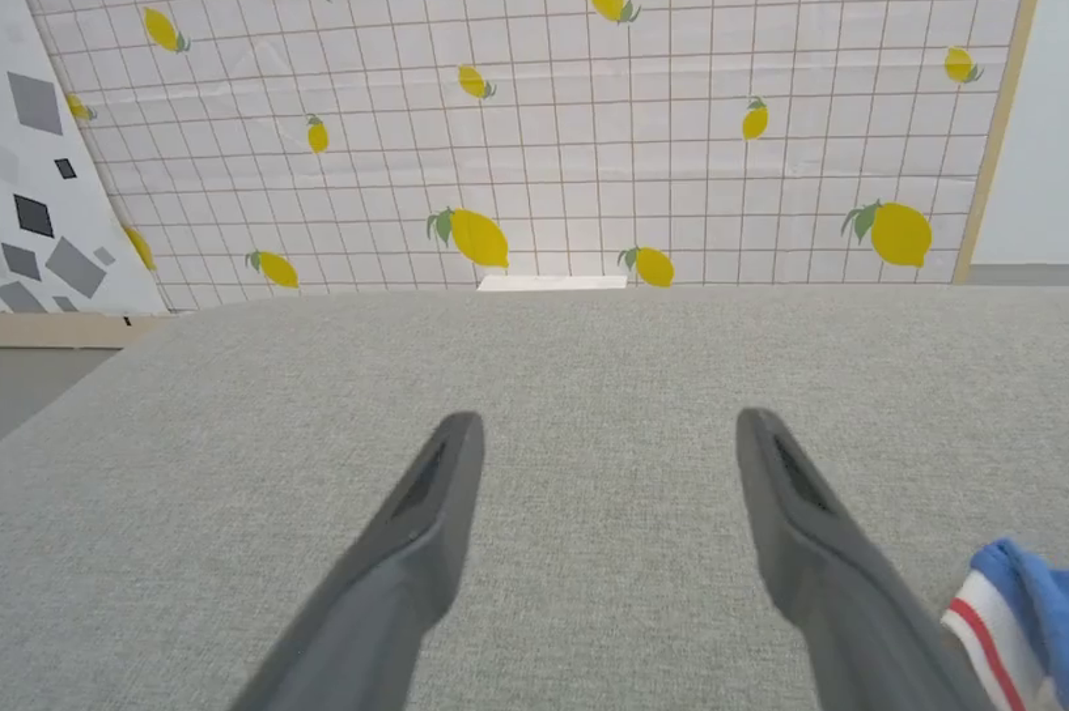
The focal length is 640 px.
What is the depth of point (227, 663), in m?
0.20
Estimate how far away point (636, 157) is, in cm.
85.5
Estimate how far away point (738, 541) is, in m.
0.23
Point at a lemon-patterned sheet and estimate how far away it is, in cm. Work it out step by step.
Pixel: (397, 113)
Edges: (81, 124), (991, 124)
Span in pixels = 991 − 81 = 910 px
True span ≈ 126.4 cm
Depth = focal length × true span ÷ span in pixels = 640 × 126.4 ÷ 910 = 88.9 cm
